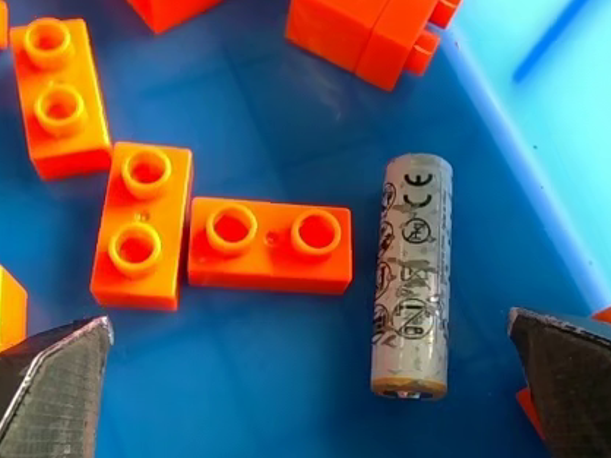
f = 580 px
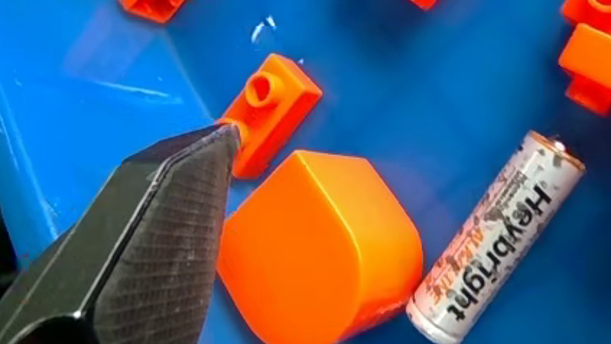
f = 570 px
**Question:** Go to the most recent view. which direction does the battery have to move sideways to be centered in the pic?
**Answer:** left

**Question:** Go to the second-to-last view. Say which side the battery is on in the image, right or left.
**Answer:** right

